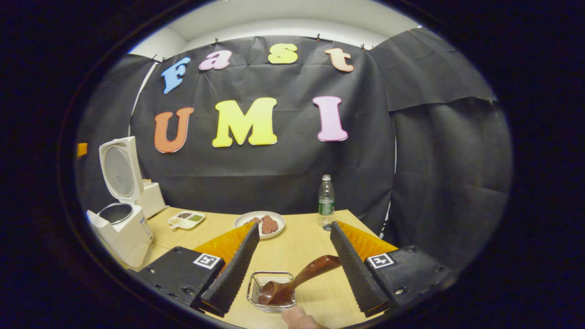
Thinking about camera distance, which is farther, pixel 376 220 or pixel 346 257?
pixel 376 220

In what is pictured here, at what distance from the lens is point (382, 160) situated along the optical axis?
75.7 centimetres

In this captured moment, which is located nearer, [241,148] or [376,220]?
[241,148]

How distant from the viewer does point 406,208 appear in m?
0.649

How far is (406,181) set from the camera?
666 millimetres

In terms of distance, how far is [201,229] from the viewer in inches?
17.49

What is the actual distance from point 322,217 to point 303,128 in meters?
0.487

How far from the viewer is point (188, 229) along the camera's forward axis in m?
0.420

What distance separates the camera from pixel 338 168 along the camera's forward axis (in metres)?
0.754

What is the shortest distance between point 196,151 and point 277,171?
46.3cm

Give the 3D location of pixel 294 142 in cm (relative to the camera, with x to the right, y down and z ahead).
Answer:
(0.7, -14.1, 72.1)

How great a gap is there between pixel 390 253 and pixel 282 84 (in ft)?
2.876

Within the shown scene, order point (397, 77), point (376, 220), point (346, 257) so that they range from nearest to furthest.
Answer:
1. point (346, 257)
2. point (397, 77)
3. point (376, 220)

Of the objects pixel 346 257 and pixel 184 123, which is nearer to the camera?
pixel 346 257

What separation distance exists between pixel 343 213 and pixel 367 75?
3.182 ft

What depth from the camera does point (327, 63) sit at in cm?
68.4

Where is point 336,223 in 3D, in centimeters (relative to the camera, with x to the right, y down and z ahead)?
(4.6, 6.6, 13.8)

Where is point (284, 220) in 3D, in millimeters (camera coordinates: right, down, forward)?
(-33, 225, 520)

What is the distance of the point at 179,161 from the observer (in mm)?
638

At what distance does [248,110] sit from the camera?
2.293ft

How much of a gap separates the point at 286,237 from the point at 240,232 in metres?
0.378

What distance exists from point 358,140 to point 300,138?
32.3 centimetres

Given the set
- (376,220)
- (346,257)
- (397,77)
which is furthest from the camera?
(376,220)
